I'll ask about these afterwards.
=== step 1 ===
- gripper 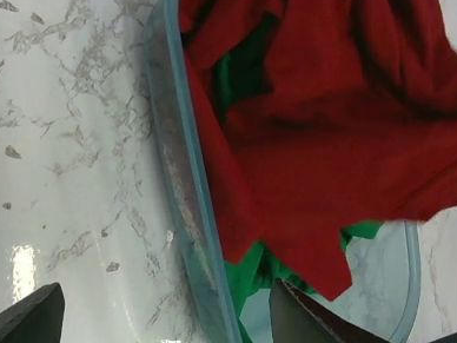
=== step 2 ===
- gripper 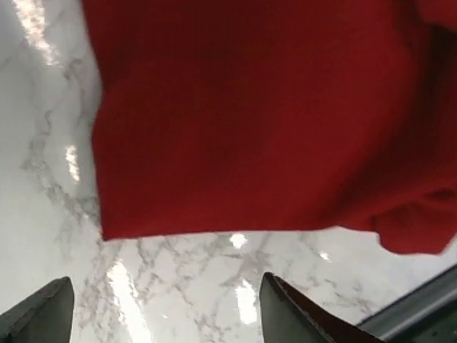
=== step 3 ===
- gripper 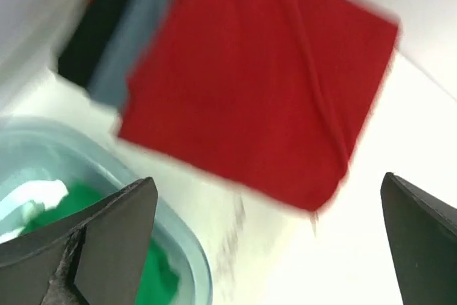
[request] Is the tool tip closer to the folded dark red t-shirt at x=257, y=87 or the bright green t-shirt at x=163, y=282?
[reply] The folded dark red t-shirt
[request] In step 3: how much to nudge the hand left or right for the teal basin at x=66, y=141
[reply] 17.5 cm left
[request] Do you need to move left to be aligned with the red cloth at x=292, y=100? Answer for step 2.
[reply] No
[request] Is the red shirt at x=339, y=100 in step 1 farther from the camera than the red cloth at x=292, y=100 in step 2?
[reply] Yes
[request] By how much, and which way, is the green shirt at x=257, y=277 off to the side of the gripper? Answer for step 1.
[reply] 7.3 cm right
